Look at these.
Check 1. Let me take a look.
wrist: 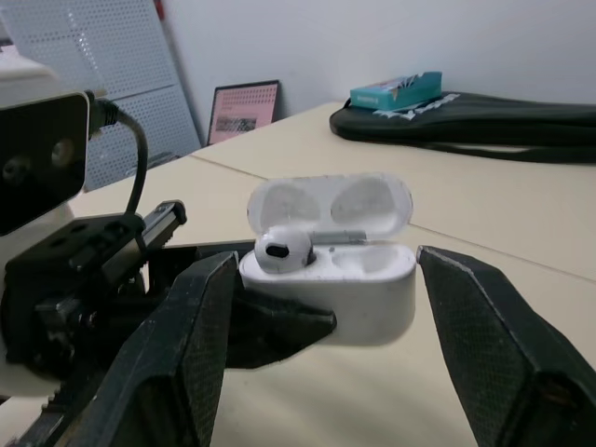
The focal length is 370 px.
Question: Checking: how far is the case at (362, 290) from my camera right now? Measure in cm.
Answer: Around 10.2 cm.

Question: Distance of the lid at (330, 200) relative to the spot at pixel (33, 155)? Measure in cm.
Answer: Around 9.0 cm.

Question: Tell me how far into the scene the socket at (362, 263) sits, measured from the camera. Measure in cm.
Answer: Around 10.8 cm.

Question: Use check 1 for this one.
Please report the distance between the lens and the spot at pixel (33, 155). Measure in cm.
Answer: Around 10.5 cm.

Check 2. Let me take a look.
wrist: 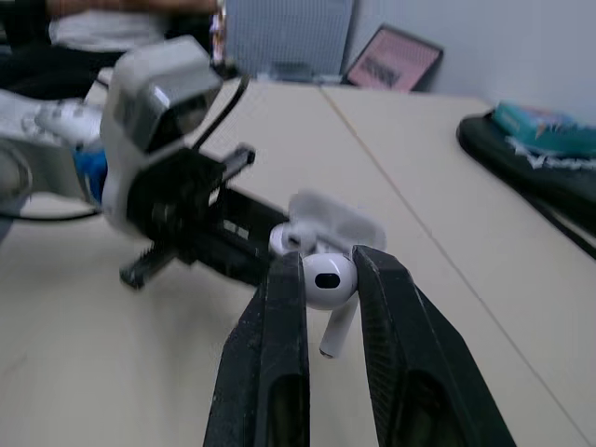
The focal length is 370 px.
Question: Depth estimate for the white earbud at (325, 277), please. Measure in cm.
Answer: Around 9.5 cm.

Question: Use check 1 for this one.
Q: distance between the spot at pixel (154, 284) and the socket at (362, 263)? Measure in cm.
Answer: Around 8.9 cm.

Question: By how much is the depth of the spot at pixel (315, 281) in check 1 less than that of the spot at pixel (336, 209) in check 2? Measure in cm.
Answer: 3.3 cm.

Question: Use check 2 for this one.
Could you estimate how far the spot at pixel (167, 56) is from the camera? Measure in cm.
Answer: Around 15.4 cm.

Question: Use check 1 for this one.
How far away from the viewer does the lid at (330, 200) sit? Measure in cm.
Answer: Around 12.0 cm.

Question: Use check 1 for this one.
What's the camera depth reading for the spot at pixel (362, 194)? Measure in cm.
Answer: Around 11.8 cm.

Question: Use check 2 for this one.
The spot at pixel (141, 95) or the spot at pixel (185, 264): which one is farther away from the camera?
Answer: The spot at pixel (185, 264).

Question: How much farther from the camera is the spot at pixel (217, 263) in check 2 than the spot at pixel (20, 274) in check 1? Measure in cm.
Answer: 7.7 cm.

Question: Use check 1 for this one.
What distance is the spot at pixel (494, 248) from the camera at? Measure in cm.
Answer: Around 30.6 cm.

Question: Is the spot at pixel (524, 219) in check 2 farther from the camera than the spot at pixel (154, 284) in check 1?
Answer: Yes.

